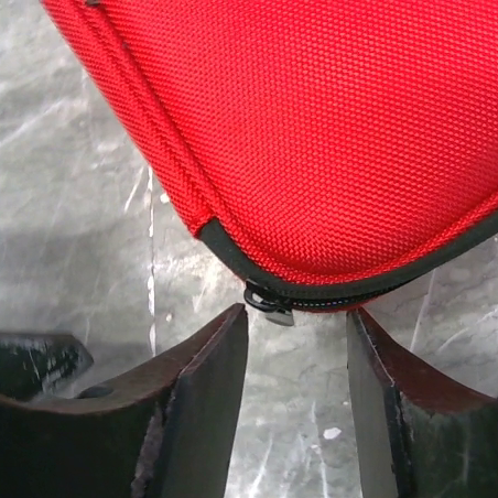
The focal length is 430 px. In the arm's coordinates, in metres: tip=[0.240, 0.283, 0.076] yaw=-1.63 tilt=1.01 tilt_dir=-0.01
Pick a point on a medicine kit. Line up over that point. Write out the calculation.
Medicine kit: at (370, 132)
Going straight down, the gripper lands at: (296, 316)
Gap right in the image ≈ 0.025 m
Gap up in the image ≈ 0.052 m
Image right, in the arm's axes = (cos(yaw), sin(yaw)) = (cos(-1.63), sin(-1.63)) = (-0.059, -0.998)
Image up, in the arm's axes = (-sin(yaw), cos(yaw)) = (0.998, -0.059)
Move = gap right × image right + gap up × image up = 0.025 × (-0.059, -0.998) + 0.052 × (0.998, -0.059) = (0.050, -0.028) m
Target = tip + move = (0.240, 0.283) + (0.050, -0.028) = (0.290, 0.255) m
Distance to move = √(0.050² + (-0.028)²) = 0.057 m
Lined up to begin with (within 0.02 m)? 0.057 ≥ 0.02, so no
